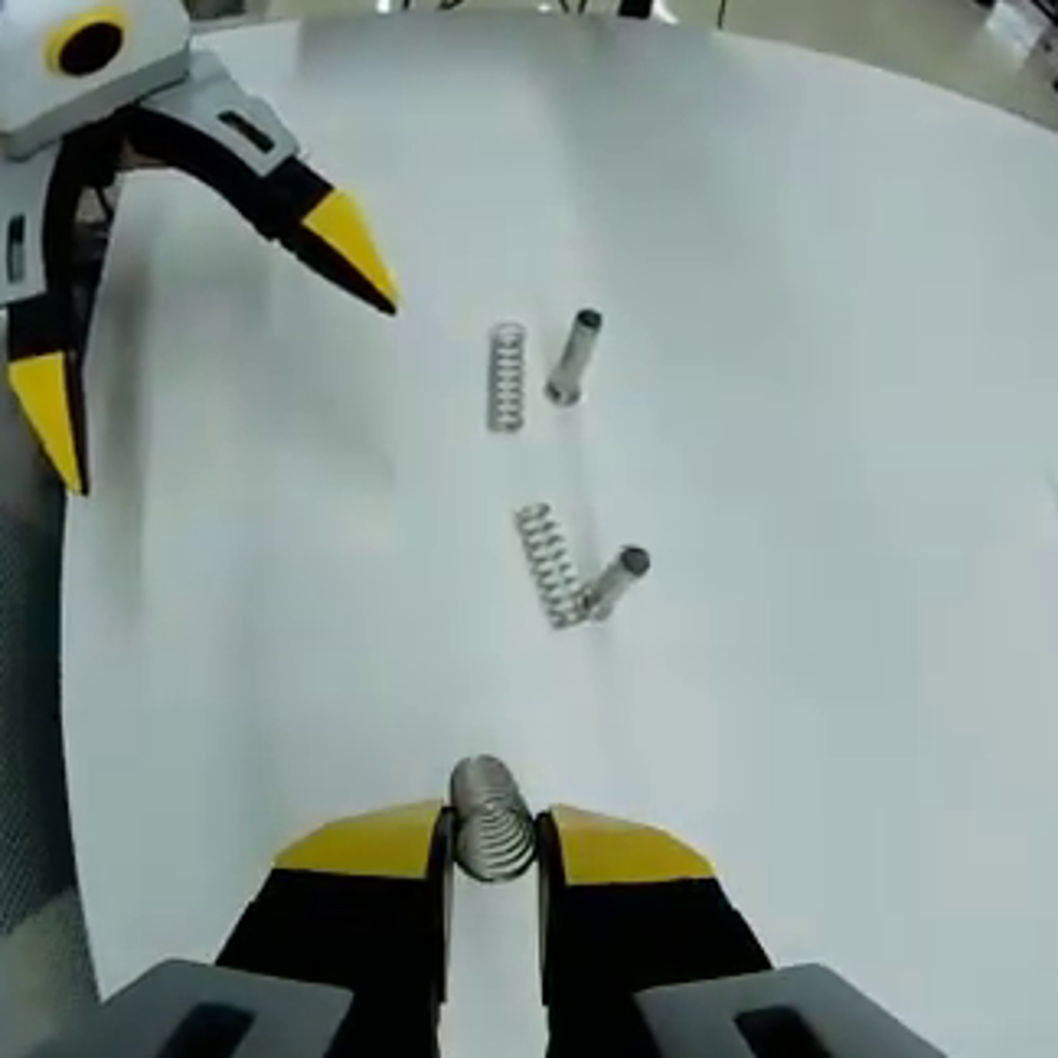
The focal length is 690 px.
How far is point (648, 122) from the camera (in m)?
0.41
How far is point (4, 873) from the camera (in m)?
0.21
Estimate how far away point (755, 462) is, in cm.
31.6
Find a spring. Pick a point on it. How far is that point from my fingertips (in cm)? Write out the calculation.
Where the fingertips would meet: pixel (503, 826), depth: about 12.5 cm
Spring: pixel (537, 527), depth: about 29.1 cm
Forward = object depth - fingertip depth = 29.1 - 12.5 = 16.6 cm
Right of the fingertips: about 1.9 cm
Down from the fingertips: about -5.5 cm
Distance = sqrt(forward^2 + right^2 + down^2) = sqrt(16.6^2 + 1.9^2 + (-5.5)^2) = 17.6 cm
